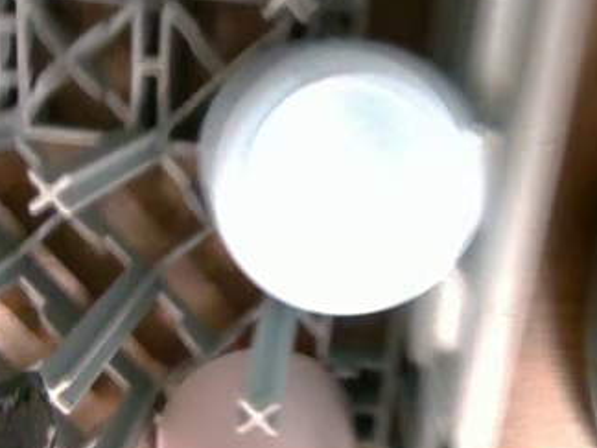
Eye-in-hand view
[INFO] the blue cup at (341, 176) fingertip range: 4.6cm.
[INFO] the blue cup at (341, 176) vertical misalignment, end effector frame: 2.0cm up.
